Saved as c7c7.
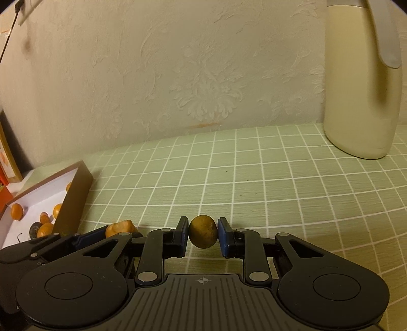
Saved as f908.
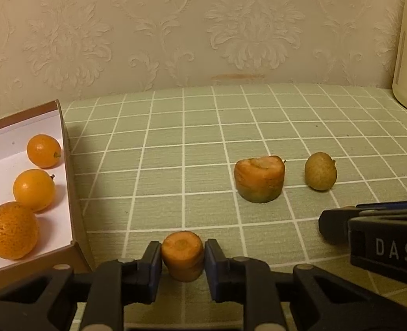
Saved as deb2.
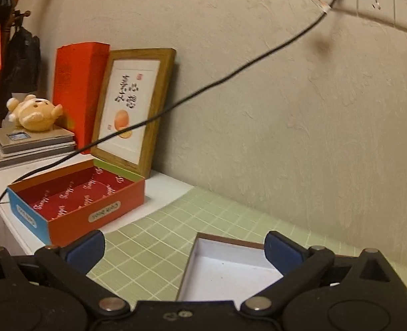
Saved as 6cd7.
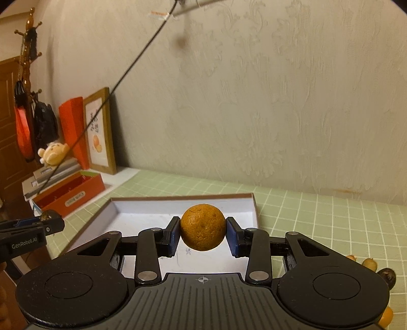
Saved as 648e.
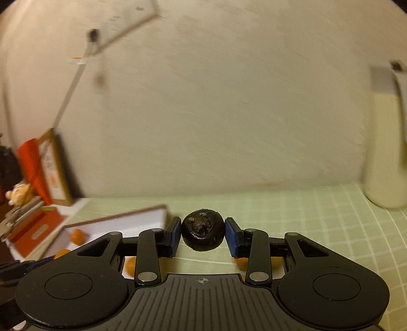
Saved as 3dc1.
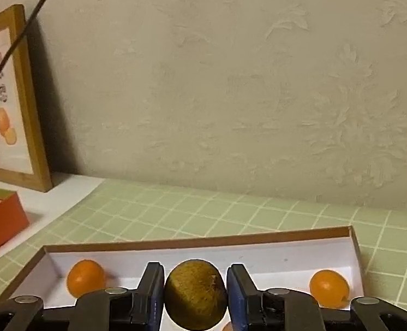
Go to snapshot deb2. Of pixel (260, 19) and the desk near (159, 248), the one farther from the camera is pixel (260, 19).
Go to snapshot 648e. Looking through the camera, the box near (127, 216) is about 16.4 inches away.
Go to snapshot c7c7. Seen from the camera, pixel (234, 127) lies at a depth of 14.6 inches.
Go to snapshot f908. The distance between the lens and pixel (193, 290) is 6.0 inches.
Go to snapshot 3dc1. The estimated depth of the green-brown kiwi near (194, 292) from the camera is 4.6 inches.
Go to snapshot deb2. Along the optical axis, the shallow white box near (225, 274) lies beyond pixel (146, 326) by 11.9 inches.
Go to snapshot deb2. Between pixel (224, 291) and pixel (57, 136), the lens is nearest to pixel (224, 291).
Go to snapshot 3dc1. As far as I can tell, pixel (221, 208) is 20.1 inches from the camera.
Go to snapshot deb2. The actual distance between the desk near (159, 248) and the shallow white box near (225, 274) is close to 4.7 inches.
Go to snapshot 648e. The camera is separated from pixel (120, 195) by 25.5 inches.
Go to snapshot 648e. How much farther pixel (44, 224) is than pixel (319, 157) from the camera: 4.0 inches.
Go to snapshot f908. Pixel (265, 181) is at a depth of 7.8 inches.
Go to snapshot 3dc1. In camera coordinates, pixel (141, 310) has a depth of 3.7 inches.
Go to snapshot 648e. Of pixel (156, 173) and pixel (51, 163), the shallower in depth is pixel (156, 173).
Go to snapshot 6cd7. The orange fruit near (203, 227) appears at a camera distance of 4.7 inches.
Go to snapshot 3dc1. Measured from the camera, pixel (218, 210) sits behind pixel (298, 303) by 16.5 inches.
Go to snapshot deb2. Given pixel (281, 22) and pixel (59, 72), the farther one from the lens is pixel (59, 72).
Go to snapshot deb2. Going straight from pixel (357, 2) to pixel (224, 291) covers 23.7 inches.
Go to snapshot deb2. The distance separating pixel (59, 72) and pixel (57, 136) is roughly 10.2 inches.
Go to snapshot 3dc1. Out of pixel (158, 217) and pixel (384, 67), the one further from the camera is pixel (158, 217).
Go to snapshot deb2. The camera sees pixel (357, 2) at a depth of 14.3 inches.
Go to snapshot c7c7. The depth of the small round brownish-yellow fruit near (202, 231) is 4.7 inches.
